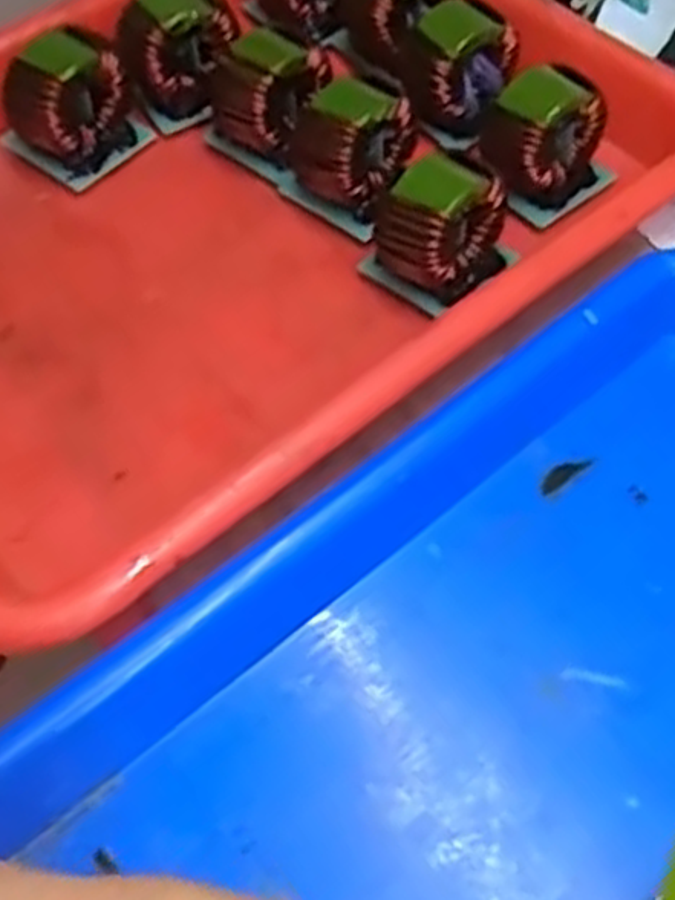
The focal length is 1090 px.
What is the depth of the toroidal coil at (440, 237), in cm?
39.5
